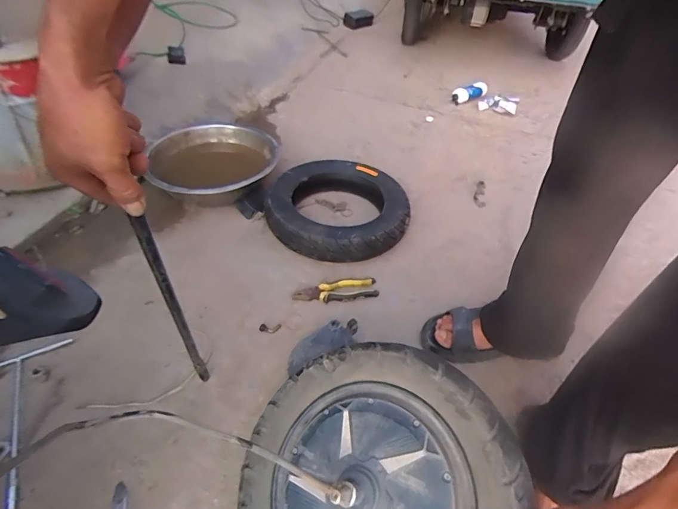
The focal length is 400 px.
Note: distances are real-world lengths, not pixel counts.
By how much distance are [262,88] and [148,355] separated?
1.259 meters

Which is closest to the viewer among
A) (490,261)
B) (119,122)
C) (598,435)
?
(119,122)

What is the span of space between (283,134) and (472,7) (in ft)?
4.005

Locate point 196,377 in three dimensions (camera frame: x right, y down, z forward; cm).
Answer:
(-27.7, 23.8, 78.4)

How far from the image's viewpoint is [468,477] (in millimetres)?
486

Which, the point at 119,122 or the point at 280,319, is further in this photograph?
the point at 280,319

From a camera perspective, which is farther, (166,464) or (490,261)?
(490,261)

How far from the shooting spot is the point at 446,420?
0.506 metres

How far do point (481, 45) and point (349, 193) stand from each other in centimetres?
134.3

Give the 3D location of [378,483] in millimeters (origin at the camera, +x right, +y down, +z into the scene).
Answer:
(49, 281, 497)

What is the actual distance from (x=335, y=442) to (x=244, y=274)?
1.765 ft

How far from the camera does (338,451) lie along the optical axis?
530 millimetres

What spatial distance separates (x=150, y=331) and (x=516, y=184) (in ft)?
3.552

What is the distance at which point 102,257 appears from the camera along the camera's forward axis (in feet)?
3.320

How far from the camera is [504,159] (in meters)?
1.298

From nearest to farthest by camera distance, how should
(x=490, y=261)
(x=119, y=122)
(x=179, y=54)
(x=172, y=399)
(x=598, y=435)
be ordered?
(x=119, y=122), (x=598, y=435), (x=172, y=399), (x=490, y=261), (x=179, y=54)

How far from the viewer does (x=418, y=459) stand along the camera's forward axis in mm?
490

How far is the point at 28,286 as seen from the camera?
0.404 m

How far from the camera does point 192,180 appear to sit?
122.4 centimetres

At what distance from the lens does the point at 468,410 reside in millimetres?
506

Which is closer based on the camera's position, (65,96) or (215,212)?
(65,96)

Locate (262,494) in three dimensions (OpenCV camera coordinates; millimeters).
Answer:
(-106, 334, 562)

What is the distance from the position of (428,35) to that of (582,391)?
1925 mm
